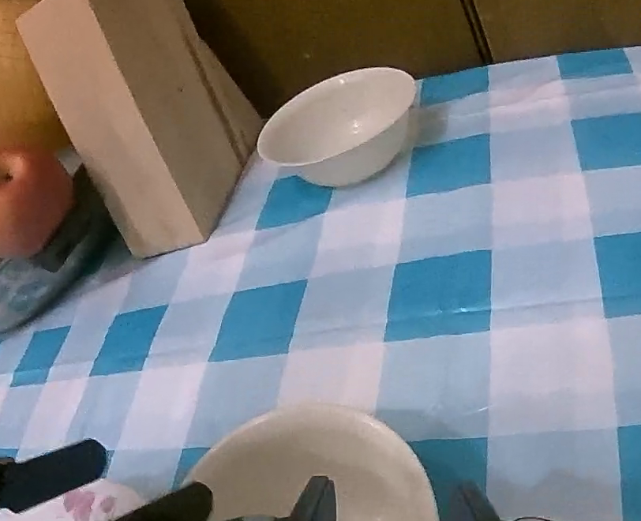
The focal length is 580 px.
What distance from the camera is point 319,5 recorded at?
1.515 feet

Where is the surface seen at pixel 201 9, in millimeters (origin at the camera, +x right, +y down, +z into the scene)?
(-107, -222, 480)

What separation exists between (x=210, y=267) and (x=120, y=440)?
0.14 m

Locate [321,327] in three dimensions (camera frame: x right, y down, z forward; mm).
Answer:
(1, 37, 324)

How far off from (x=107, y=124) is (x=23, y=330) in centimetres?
22.2

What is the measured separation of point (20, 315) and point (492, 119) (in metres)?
0.42

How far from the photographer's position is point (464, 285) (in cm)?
30.0

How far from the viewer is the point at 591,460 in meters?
0.20

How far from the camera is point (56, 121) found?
0.43 m

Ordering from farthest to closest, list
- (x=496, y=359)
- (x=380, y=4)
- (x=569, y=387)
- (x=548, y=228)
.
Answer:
(x=380, y=4)
(x=548, y=228)
(x=496, y=359)
(x=569, y=387)

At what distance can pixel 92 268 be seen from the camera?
502 millimetres

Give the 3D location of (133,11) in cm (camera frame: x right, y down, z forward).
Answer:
(-13.8, -18.5, 39.0)

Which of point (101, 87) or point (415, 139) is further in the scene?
point (415, 139)

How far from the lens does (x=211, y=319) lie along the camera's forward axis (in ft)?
1.23

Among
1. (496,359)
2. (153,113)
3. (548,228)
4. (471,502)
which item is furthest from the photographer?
(153,113)

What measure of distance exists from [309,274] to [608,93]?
0.24 meters

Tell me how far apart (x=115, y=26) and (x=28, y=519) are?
0.32 meters

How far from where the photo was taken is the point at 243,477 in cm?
21.3

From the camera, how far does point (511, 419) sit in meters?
0.23

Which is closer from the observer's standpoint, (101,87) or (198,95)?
(101,87)

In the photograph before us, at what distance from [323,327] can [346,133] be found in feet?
0.59

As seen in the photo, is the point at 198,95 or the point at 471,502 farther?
the point at 198,95

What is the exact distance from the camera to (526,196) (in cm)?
32.9
